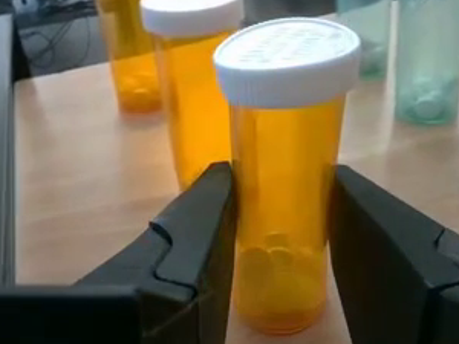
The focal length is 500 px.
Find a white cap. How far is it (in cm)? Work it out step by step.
Position in the image: (286, 61)
Edge pixels: (214, 63), (358, 63)
Apparent span = 358 - 214 = 144 px
Physical span ≈ 2.5 cm
Distance from the camera = focal length × physical span / apparent span = 500 × 2.5 / 144 = 8.7 cm
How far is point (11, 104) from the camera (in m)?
0.15
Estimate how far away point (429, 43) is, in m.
0.16
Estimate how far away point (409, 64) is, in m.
0.17
